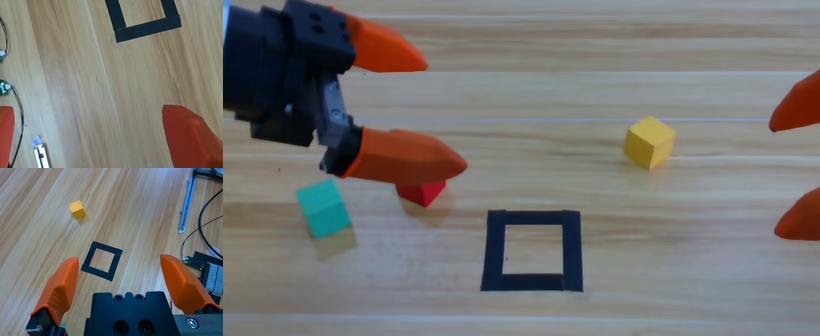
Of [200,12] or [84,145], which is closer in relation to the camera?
[84,145]

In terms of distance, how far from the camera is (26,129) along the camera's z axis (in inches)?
14.88

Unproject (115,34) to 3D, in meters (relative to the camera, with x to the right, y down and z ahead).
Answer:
(0.005, -0.075, 0.408)

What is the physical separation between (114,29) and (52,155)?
21.2 cm

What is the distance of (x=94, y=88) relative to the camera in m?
0.395

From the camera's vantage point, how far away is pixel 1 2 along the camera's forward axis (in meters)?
0.399

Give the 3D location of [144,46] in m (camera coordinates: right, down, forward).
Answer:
(0.048, -0.055, 0.409)

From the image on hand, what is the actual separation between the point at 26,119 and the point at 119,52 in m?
0.173

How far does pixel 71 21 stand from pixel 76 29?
0.015m

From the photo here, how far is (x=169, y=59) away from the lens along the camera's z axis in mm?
409

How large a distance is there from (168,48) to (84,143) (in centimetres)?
19.1

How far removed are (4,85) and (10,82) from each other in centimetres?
1.5

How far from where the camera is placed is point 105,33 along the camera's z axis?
407 millimetres

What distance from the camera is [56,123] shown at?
0.383m

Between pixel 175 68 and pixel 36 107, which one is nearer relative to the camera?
pixel 36 107

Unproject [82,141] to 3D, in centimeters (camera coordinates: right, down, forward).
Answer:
(-4.4, 8.5, 38.3)

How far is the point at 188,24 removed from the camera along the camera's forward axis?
41.9cm

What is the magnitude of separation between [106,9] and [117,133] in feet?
0.623

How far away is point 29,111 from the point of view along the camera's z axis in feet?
1.252

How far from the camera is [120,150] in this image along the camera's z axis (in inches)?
15.20
